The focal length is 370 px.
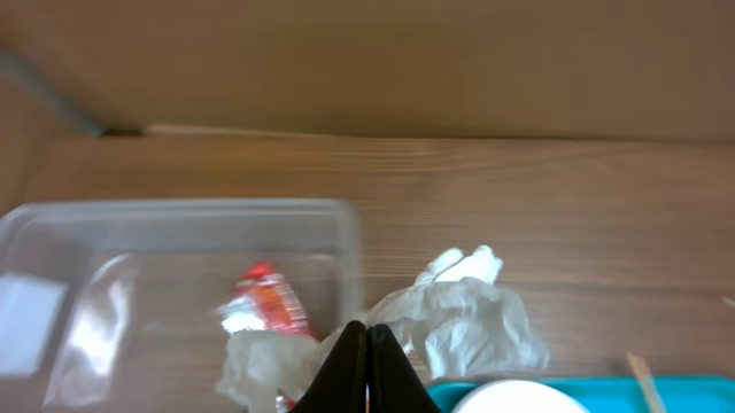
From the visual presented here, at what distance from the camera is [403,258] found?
380 millimetres

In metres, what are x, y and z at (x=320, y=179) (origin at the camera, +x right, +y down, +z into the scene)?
(-0.055, -0.032, 0.426)

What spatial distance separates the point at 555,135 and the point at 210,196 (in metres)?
0.400

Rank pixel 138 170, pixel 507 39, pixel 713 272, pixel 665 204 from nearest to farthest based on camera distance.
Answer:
pixel 507 39, pixel 713 272, pixel 665 204, pixel 138 170

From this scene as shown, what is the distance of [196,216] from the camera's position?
0.325 m

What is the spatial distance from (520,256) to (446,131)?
0.529ft

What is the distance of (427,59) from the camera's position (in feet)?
1.100

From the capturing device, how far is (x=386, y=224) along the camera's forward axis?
15.61 inches

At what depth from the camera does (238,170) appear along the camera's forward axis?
44.1cm

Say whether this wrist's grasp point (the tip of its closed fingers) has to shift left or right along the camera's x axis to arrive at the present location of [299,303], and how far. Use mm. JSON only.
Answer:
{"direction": "left", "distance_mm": 67}

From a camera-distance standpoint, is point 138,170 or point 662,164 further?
point 138,170

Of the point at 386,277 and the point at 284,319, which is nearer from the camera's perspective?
the point at 284,319

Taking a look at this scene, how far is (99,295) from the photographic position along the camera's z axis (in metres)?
0.392

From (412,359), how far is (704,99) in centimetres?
36.8

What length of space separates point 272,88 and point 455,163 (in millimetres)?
212

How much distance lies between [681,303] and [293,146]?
0.424 m

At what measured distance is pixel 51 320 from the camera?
36.0 cm

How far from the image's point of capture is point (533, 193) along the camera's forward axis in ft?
1.292

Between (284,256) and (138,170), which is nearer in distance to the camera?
(284,256)

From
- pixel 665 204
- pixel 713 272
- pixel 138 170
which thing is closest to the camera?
pixel 713 272

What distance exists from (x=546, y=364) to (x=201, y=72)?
1.407ft

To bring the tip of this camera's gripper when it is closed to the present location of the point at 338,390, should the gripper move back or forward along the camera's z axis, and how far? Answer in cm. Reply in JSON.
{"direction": "back", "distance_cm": 3.5}

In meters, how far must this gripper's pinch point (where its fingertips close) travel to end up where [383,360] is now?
0.025

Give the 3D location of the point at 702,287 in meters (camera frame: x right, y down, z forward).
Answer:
(0.309, 0.074, 0.342)

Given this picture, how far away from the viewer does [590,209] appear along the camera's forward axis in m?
0.381

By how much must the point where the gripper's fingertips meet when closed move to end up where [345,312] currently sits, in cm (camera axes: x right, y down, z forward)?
(-2.1, 6.4, 25.1)

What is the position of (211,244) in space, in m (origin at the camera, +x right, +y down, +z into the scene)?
(-0.163, 0.039, 0.387)
